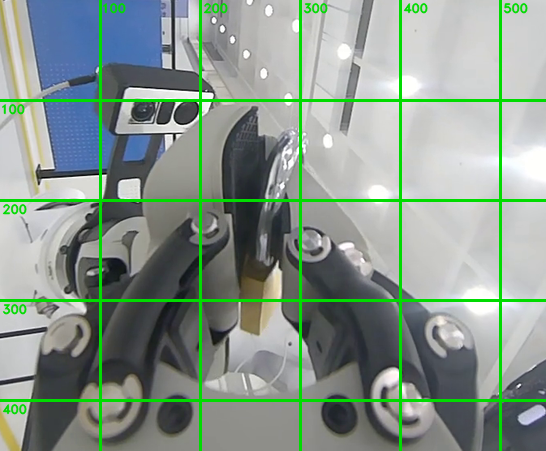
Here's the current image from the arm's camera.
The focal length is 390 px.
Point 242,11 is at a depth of 11.16 meters.
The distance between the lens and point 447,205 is 7.17 meters.
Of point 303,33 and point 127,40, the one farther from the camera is point 303,33.
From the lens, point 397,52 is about 7.35 meters away.
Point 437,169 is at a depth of 7.18 meters.
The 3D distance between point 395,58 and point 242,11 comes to 6.04 meters.
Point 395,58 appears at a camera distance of 7.45 meters.
